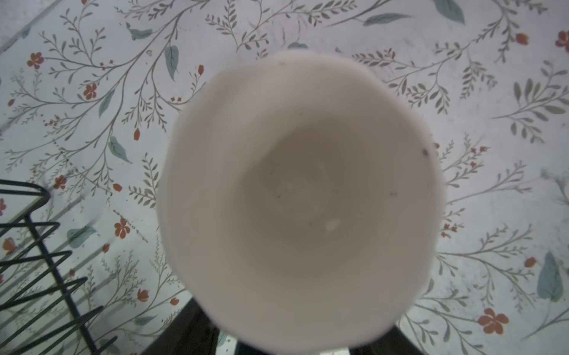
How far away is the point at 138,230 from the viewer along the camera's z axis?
0.607 ft

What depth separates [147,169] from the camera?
187 millimetres

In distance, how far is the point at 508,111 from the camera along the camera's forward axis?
155 mm

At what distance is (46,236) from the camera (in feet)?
0.642

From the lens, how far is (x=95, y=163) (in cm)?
19.4

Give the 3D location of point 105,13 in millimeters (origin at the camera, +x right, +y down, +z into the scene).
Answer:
(-181, -153, 203)

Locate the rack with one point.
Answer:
(46, 251)

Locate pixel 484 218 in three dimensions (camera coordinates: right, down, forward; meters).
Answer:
(0.156, 0.033, 0.152)

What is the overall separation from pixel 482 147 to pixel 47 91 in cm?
40.7

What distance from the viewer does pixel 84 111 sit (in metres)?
0.199

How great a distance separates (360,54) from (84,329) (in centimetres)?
31.6

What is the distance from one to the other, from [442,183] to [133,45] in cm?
30.5

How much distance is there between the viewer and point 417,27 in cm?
16.6

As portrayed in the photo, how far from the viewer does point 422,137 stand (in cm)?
16.1

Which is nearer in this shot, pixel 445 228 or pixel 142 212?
pixel 445 228

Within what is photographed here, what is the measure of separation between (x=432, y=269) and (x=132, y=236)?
0.259m

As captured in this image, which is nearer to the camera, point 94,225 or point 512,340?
point 512,340

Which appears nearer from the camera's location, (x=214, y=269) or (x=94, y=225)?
(x=214, y=269)
